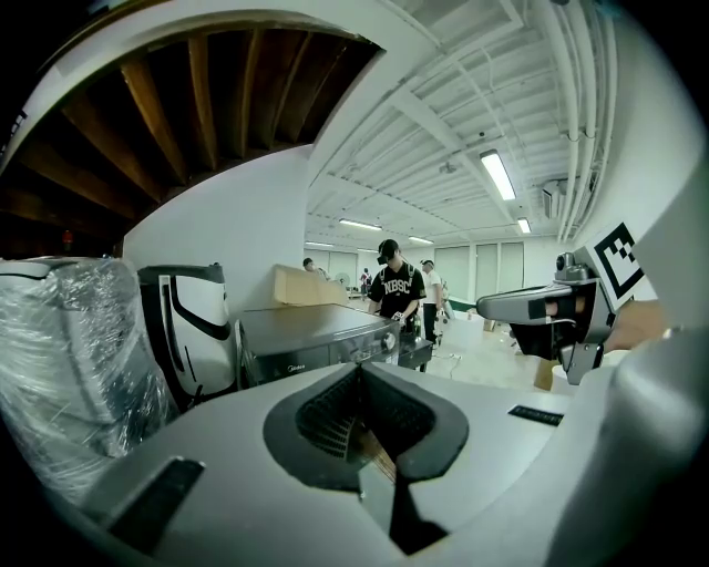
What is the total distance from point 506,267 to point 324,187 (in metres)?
5.34

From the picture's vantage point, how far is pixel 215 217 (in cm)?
110.2

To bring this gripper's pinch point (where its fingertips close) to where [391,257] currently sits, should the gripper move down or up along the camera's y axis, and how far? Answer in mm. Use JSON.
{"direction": "up", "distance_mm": 270}

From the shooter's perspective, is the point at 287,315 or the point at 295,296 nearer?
the point at 287,315

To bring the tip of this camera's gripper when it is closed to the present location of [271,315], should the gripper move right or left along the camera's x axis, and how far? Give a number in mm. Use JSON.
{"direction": "left", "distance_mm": 401}

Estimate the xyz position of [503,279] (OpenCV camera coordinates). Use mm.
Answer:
(4412, -89, 4066)

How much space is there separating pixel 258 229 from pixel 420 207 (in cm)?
330.6

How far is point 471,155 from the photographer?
1371 millimetres

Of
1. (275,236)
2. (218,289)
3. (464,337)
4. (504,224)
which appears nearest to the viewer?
(218,289)

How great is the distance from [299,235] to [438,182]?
7.457 ft

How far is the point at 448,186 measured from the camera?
7.676ft

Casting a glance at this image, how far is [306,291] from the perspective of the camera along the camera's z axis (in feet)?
3.56

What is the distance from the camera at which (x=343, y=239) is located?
5318mm

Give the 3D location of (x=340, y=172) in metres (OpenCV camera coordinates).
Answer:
(-0.234, -1.669, 2.251)

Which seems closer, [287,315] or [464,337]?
[287,315]

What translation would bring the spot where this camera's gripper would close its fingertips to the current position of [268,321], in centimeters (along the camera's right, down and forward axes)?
(-36.2, 10.5, 51.3)

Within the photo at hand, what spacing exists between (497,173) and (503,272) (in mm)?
4174

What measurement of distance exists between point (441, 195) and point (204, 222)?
3.45 m

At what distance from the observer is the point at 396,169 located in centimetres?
211.8

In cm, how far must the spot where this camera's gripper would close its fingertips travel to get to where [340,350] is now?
41.0

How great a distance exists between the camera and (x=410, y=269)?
1.48 m

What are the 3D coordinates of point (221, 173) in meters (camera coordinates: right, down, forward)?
(-1.179, -0.957, 1.067)

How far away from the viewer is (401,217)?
3.98 metres

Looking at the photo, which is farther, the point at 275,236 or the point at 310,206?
the point at 310,206

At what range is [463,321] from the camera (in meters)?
2.79

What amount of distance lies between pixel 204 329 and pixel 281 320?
24.49 inches

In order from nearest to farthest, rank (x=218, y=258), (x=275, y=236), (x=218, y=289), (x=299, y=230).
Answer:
1. (x=218, y=289)
2. (x=218, y=258)
3. (x=275, y=236)
4. (x=299, y=230)
